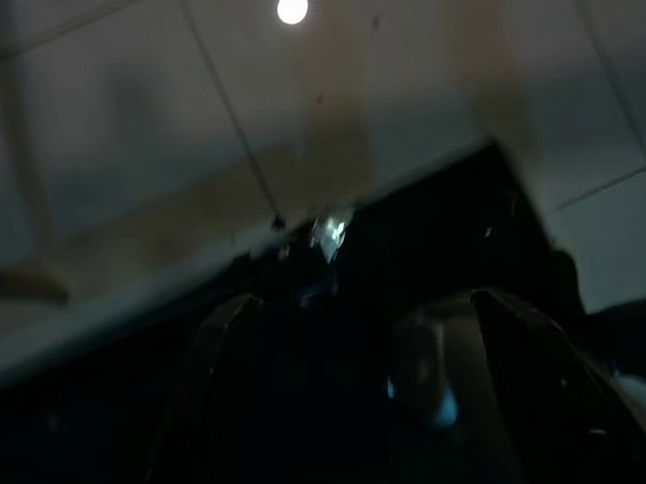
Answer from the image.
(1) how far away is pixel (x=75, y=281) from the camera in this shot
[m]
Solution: 0.617
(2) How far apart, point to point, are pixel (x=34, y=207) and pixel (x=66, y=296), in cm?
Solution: 14.2
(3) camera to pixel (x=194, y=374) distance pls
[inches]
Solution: 3.0
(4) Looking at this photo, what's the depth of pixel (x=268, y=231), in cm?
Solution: 61.1
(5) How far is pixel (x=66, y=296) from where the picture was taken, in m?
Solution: 0.617
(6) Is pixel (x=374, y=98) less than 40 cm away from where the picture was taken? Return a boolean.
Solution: False
